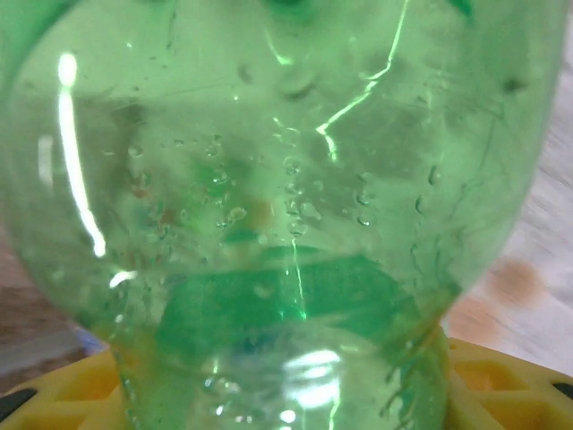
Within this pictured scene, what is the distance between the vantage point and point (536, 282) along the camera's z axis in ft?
0.657

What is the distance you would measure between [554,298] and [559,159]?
0.256ft

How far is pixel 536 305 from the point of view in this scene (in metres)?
0.202

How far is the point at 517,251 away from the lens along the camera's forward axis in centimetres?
20.5

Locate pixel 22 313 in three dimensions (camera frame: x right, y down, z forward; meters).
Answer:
(-0.539, 0.199, 0.699)

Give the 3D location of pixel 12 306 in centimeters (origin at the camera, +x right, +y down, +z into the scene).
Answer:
(-53.6, 17.8, 66.8)

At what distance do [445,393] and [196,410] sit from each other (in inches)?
1.70

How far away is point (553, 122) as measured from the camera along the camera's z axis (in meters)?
0.187

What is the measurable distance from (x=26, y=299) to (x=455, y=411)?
0.834 m

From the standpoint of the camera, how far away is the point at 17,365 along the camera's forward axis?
75.7cm

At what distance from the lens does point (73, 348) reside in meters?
0.836

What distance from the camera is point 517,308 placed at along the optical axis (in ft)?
0.685

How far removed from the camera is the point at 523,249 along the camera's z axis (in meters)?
0.203

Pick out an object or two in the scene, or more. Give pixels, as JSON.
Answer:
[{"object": "green plastic bottle", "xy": [269, 178]}]
